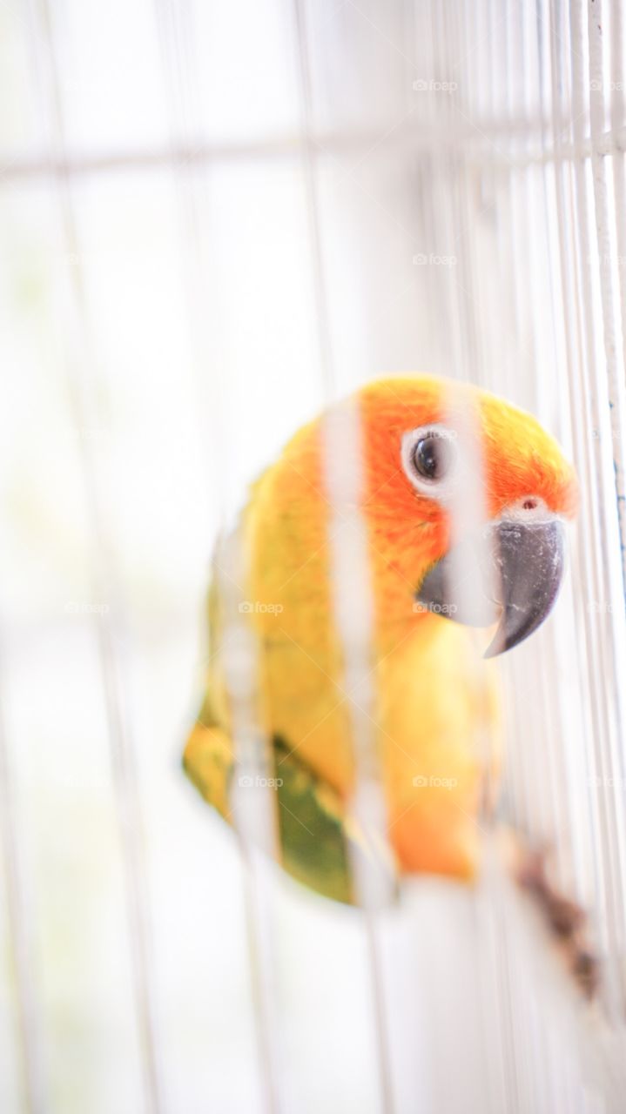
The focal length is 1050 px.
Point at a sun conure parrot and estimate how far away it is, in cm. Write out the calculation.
Location: (402, 627)
Endpoints: (309, 884), (455, 385)
Apparent size = sqrt((455 - 309)^2 + (884 - 385)^2) = 520 px
True size ≈ 8.5 cm
Distance from the camera = focal length * true size / apparent size = 1050 * 8.5 / 520 = 17.2 cm
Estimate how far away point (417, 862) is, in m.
0.193
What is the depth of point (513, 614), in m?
0.151
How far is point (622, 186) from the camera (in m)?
0.140
